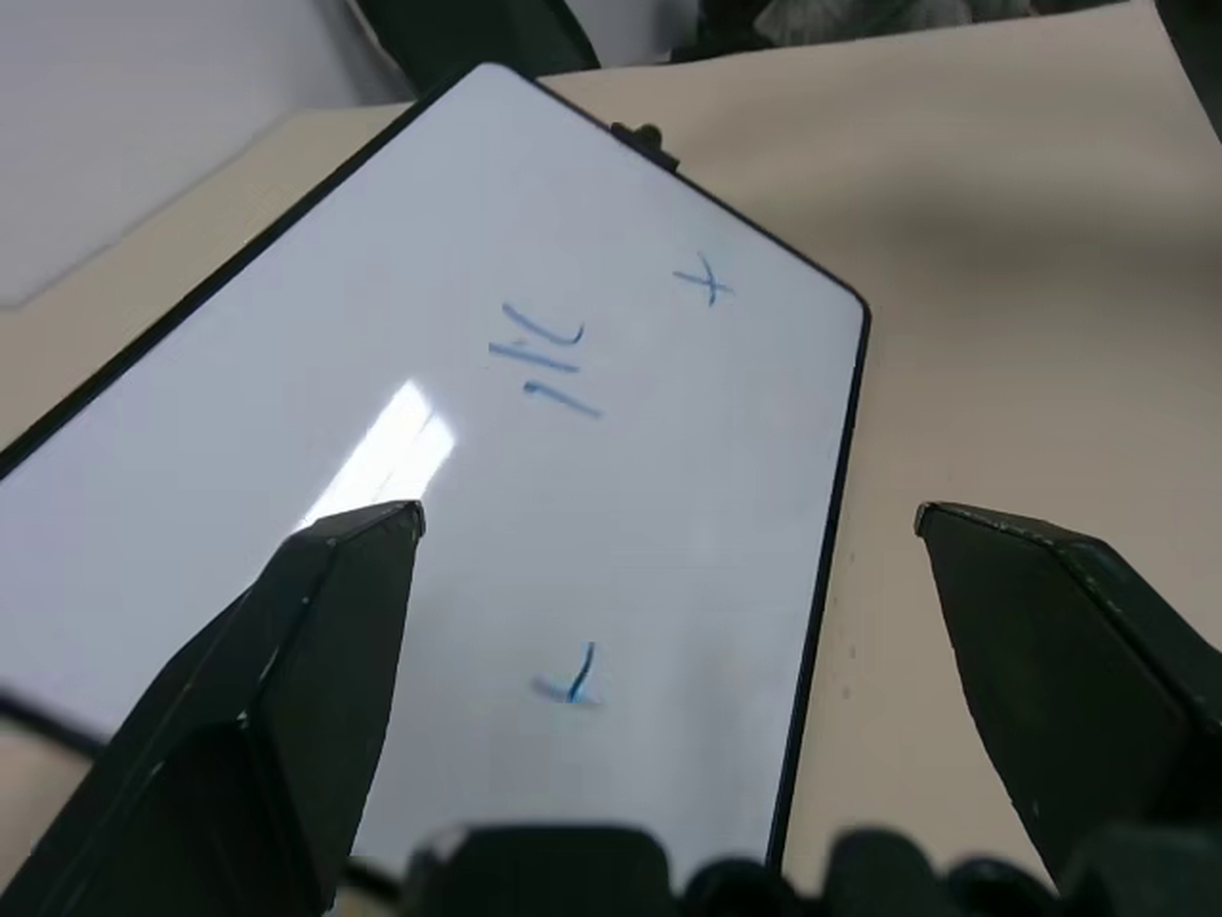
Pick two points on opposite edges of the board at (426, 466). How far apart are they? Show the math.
Actual size ≈ 22.5 cm
Edge pixels: (61, 406), (834, 534)
Size in pixels = √((834 - 61)² + (534 - 406)²) = 784 px
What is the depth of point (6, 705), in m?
0.143
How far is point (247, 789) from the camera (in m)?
0.061
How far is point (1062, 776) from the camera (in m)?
0.073
